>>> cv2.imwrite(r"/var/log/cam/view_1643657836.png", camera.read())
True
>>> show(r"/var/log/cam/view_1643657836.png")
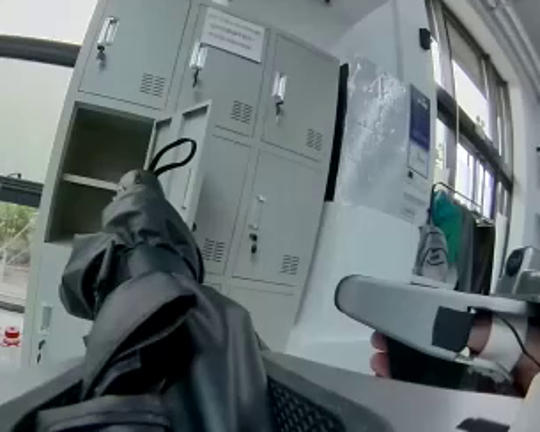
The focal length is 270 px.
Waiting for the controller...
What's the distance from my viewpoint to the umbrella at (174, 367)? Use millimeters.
Roughly 79 millimeters

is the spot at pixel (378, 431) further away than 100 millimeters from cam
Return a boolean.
False

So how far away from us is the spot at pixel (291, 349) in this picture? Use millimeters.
Roughly 986 millimeters

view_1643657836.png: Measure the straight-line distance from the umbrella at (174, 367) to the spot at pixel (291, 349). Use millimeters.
Roughly 1021 millimeters

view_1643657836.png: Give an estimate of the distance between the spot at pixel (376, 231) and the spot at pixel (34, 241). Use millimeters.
Roughly 1227 millimeters

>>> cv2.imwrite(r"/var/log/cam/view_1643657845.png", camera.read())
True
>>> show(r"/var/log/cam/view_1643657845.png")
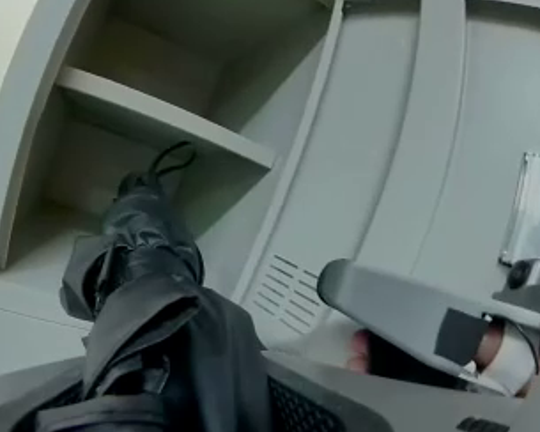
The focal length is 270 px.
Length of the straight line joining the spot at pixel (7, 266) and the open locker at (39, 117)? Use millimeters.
Roughly 149 millimeters

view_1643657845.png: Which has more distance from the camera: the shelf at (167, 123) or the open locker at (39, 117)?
The shelf

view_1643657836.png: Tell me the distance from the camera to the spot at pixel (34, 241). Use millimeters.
Roughly 530 millimeters

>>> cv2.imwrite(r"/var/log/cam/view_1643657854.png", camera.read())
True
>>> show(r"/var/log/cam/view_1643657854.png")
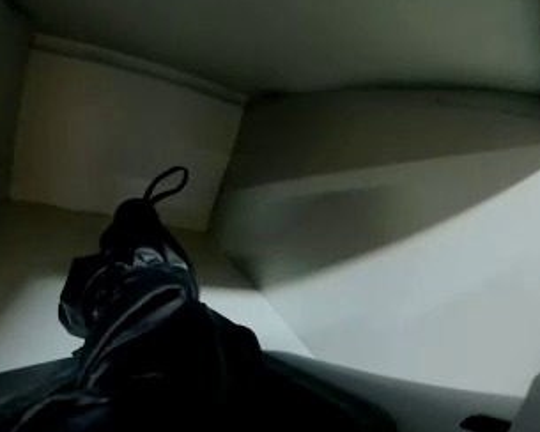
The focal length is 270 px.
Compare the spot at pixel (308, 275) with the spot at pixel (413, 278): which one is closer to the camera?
The spot at pixel (413, 278)

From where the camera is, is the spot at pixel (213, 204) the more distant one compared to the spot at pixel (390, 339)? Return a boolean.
True

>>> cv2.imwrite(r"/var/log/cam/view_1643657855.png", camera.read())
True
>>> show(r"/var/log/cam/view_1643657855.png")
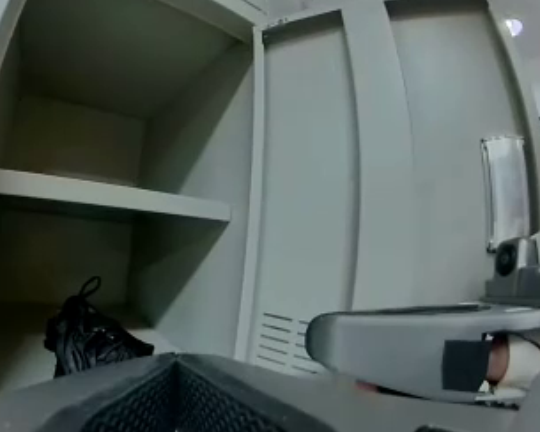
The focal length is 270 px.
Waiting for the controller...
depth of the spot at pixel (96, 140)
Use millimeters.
Roughly 490 millimeters

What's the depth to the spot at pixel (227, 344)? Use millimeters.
Roughly 288 millimeters

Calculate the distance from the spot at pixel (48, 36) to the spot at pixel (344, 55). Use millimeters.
Roughly 370 millimeters

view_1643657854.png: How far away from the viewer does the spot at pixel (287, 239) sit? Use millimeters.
Roughly 265 millimeters

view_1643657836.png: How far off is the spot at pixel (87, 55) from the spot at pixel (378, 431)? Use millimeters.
Roughly 919 millimeters

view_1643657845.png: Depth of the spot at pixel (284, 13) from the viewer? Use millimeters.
Roughly 354 millimeters

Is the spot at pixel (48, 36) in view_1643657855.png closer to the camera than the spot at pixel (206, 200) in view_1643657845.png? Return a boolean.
True

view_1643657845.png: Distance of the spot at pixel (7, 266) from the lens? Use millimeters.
Roughly 169 millimeters

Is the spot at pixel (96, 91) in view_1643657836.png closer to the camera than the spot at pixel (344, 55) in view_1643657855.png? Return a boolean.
False

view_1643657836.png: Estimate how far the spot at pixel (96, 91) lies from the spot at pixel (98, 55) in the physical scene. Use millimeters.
Roughly 117 millimeters

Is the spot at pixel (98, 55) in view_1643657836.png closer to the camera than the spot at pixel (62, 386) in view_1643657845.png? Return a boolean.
False

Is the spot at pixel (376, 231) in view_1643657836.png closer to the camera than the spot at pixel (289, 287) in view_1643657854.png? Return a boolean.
False

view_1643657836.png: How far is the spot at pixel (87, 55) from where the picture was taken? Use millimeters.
Roughly 589 millimeters

